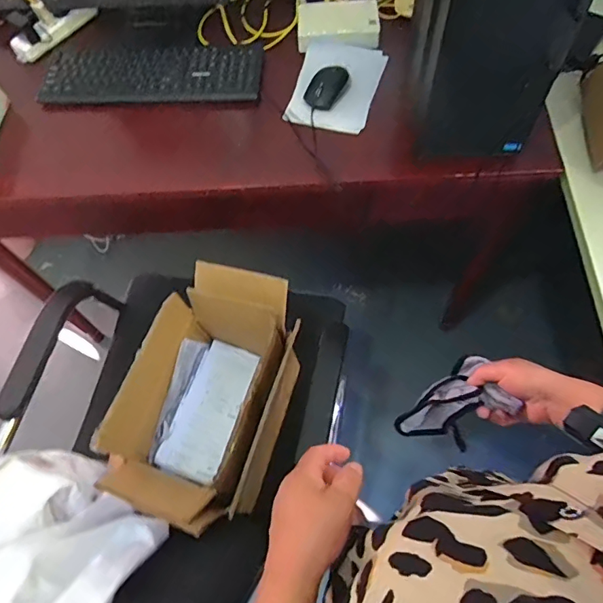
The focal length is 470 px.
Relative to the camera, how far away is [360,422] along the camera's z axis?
1.31 m

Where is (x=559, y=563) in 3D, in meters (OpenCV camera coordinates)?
(0.127, 0.129, 0.232)

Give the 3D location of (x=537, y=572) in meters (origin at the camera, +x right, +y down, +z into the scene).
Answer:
(0.112, 0.128, 0.222)

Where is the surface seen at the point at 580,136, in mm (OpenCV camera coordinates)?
(449, -265, 758)

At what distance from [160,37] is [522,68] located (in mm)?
681

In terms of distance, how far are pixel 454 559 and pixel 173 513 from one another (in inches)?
18.01

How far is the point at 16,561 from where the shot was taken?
41.9 cm

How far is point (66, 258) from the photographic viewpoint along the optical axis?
158.9cm

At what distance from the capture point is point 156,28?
0.94 m

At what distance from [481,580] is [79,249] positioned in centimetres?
160.0

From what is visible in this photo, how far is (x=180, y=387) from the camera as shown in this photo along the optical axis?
0.80m

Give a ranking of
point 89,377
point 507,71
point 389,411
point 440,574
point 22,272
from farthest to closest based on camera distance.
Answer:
point 89,377, point 389,411, point 22,272, point 507,71, point 440,574

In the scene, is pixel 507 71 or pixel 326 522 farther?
pixel 507 71

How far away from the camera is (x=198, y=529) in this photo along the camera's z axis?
0.60 m

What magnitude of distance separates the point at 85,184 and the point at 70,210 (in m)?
0.10

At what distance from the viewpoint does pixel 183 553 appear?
0.62m

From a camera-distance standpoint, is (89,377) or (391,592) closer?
(391,592)

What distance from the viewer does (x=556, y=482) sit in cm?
30.3

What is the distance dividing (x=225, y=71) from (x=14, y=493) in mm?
754

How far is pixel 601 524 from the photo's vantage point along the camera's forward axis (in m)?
0.24

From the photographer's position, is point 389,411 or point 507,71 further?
point 389,411

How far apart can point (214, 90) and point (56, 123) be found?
0.31m

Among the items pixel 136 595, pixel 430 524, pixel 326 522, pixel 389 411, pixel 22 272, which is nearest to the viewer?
pixel 430 524
